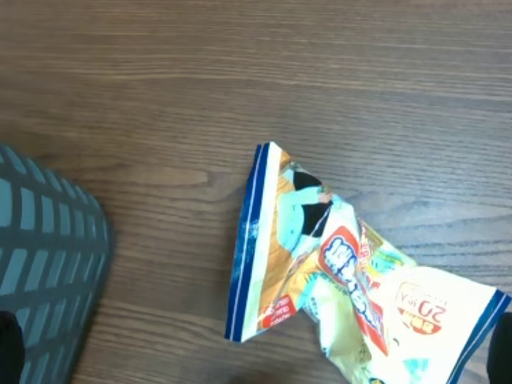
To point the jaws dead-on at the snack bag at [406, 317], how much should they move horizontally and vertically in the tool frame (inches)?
right 4.4, down 6.1
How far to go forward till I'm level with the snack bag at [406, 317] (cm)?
17.0
